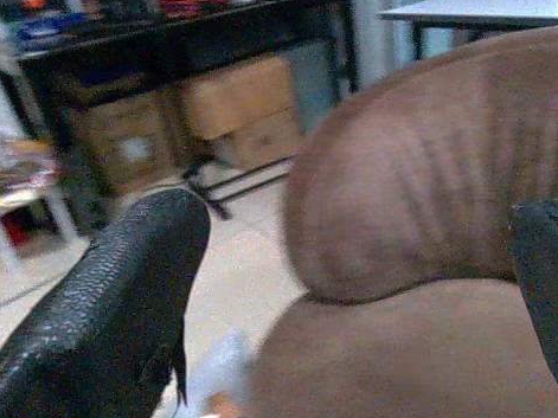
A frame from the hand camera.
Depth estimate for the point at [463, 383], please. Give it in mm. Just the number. 561
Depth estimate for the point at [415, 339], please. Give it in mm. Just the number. 646
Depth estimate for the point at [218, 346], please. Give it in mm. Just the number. 780
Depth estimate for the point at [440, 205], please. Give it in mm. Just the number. 719
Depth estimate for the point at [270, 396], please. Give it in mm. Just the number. 643
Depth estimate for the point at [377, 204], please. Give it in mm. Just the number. 708
